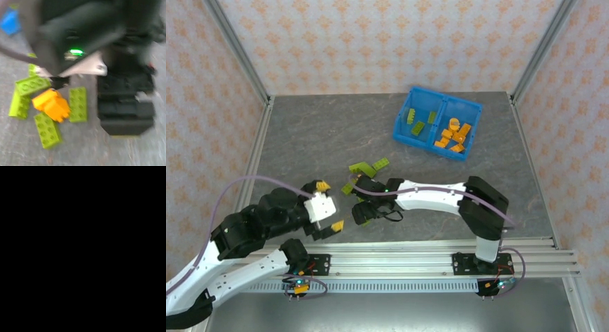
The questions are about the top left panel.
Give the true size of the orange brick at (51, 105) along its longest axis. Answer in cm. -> Roughly 6 centimeters.
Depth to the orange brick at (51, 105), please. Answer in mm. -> 353 millimeters or so.
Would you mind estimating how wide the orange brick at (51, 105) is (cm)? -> About 4 centimeters.
